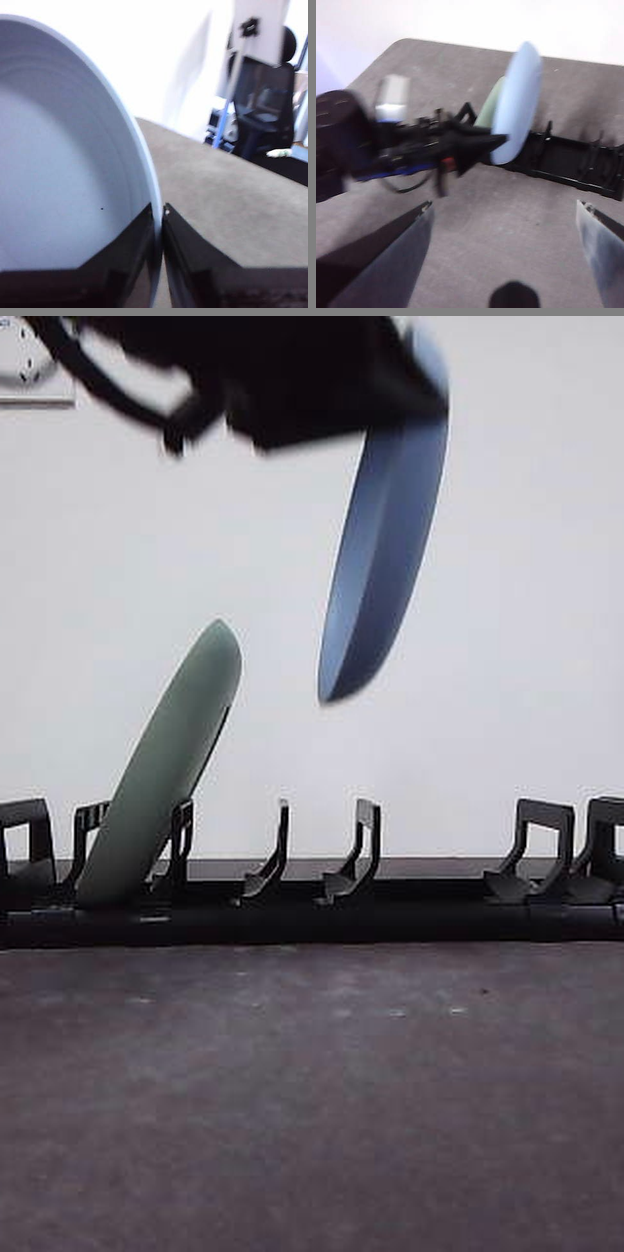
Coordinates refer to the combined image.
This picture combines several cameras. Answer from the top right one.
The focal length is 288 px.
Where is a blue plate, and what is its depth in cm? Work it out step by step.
Position in the image: (517, 103)
Edge pixels: (500, 164), (532, 45)
Apparent size = √((532 − 500)² + (164 − 45)²) = 123 px
True size ≈ 19.8 cm
Depth = focal length × true size / apparent size = 288 × 19.8 / 123 = 46.4 cm
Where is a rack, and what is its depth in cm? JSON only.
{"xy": [582, 161], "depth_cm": 63.6}
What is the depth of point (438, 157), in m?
0.40
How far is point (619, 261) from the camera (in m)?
0.10
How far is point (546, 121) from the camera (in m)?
0.74
